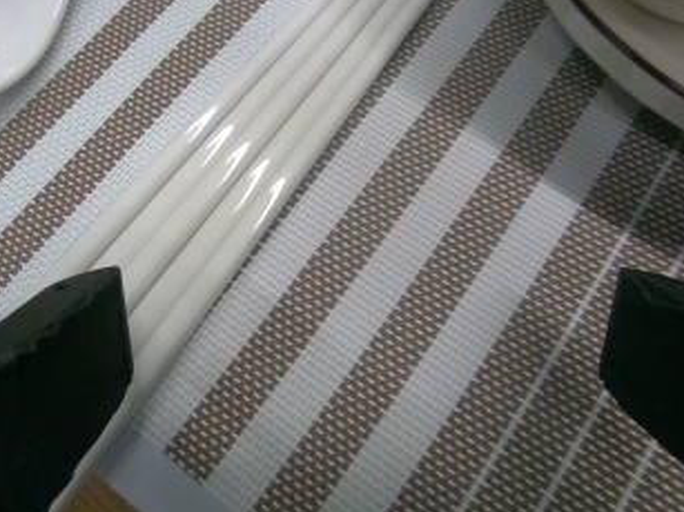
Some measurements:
how far away is the point at (x=179, y=270) from the camera in this shot
(a) 5.8 centimeters (b) 11.1 centimeters
Answer: b
If I'm looking through this camera, how far away is the sticks located at (x=228, y=179)?
(a) 18.3 centimeters (b) 11.8 centimeters (c) 28.3 centimeters
Answer: b
Tell me the distance from the viewpoint to the point at (x=241, y=497).
(a) 14.1 centimeters (b) 10.1 centimeters
Answer: b
the point at (x=286, y=254) further than 22 centimeters from cam
(a) No (b) Yes
Answer: a
